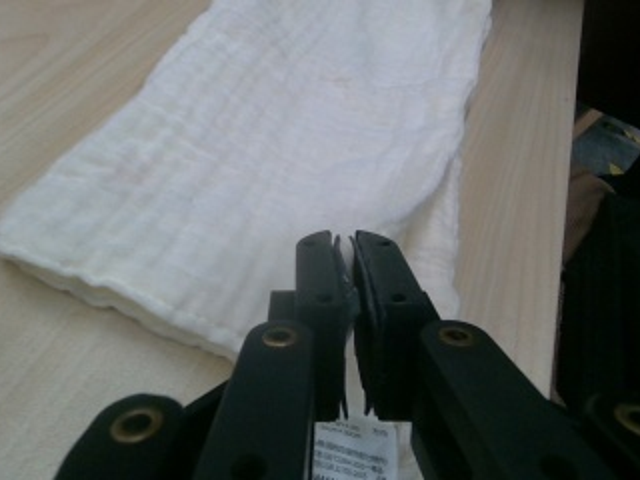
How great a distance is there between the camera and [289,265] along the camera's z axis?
14.9cm

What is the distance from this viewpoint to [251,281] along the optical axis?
142mm

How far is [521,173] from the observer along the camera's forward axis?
212mm

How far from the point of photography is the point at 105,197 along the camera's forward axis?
14.3 cm

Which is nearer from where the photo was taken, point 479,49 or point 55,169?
point 55,169

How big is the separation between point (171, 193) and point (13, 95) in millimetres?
72

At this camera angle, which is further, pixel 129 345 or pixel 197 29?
pixel 197 29

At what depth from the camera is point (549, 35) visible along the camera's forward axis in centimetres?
30.3

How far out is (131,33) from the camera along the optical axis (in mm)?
190

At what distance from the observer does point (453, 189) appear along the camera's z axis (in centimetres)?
19.1

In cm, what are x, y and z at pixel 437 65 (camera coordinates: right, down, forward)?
(6.4, -9.7, 24.1)

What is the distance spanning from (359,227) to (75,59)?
135mm

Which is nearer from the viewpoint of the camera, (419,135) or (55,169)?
(55,169)

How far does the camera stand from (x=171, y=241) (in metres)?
0.141

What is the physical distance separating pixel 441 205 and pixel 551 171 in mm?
75

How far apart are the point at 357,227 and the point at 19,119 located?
0.129 meters

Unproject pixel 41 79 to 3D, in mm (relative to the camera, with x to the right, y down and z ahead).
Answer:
(-109, -63, 162)
